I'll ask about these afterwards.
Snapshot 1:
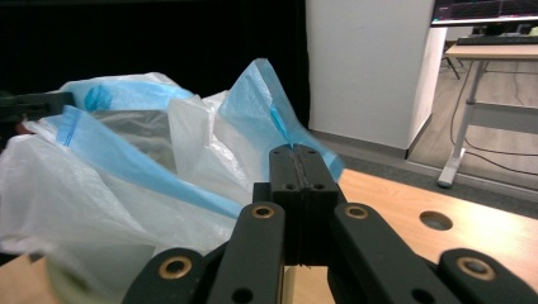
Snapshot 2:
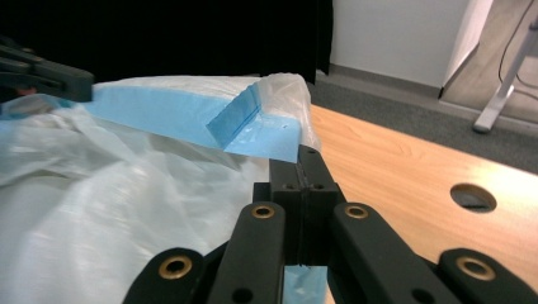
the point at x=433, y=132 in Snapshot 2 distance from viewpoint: 1.40 m
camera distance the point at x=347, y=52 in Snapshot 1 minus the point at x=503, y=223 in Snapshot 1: 1.35 m
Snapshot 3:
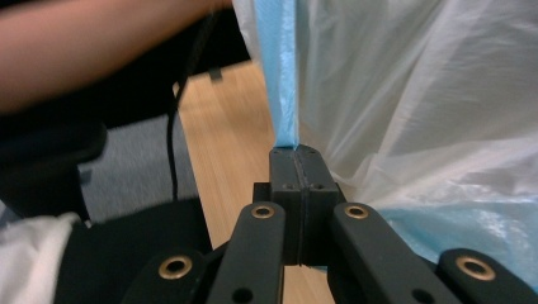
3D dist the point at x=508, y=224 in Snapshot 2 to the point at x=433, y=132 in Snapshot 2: 1.23 m
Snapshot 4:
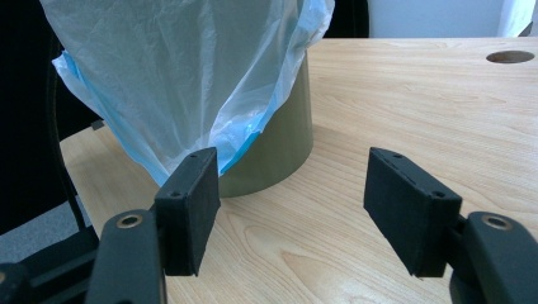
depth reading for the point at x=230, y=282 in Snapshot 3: 0.05 m
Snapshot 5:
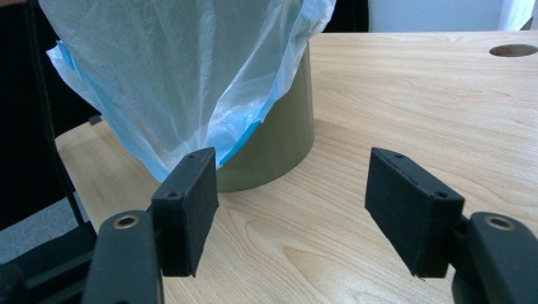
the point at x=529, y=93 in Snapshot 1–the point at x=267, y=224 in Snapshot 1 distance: 3.75 m
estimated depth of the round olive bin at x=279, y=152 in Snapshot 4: 0.26 m
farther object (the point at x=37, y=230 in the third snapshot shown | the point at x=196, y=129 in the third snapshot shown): the point at x=196, y=129 in the third snapshot shown
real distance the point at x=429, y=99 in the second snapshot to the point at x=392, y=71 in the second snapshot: 0.28 m
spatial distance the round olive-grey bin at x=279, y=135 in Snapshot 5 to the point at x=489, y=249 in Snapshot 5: 0.20 m
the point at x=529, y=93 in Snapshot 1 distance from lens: 2.71 m
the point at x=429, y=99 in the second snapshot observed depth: 1.62 m
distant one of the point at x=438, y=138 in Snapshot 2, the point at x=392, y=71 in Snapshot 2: the point at x=392, y=71 in Snapshot 2
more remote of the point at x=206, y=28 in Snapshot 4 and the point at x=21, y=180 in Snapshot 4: the point at x=21, y=180 in Snapshot 4
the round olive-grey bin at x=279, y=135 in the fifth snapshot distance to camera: 0.25 m
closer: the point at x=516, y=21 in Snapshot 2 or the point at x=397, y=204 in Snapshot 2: the point at x=397, y=204 in Snapshot 2
